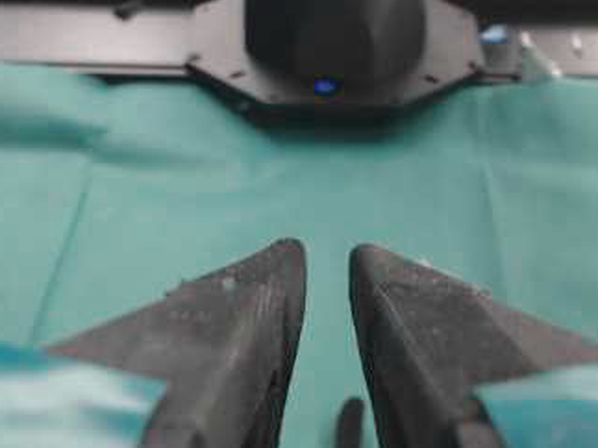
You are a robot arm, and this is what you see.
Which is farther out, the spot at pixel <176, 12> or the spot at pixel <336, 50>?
the spot at pixel <176, 12>

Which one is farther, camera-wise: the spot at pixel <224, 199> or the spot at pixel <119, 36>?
the spot at pixel <119, 36>

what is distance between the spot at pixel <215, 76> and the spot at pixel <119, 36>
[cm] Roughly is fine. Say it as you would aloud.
thirteen centimetres

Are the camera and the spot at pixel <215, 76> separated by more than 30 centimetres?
yes

